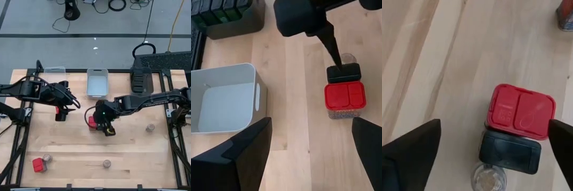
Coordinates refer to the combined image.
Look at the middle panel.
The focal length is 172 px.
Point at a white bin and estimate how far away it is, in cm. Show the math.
Location: (212, 101)
Edge pixels: (214, 67), (217, 132)
Size in pixels = sqrt((217 - 214)^2 + (132 - 67)^2) = 65 px
Physical size: about 15.2 cm
Distance = focal length * physical size / size in pixels = 172 * 15.2 / 65 = 40.2 cm
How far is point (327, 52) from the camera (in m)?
0.410
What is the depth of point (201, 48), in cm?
50.1
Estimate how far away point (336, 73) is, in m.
0.300
